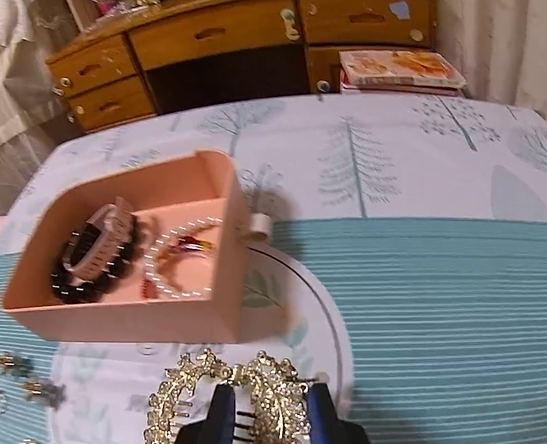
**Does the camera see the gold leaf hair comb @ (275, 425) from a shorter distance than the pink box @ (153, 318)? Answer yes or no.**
yes

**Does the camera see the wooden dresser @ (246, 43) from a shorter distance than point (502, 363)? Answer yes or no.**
no

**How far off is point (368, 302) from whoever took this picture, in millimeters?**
200 mm

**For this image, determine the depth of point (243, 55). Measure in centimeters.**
101.2 cm

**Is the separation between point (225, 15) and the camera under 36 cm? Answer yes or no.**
no

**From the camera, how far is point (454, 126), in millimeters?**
318 mm

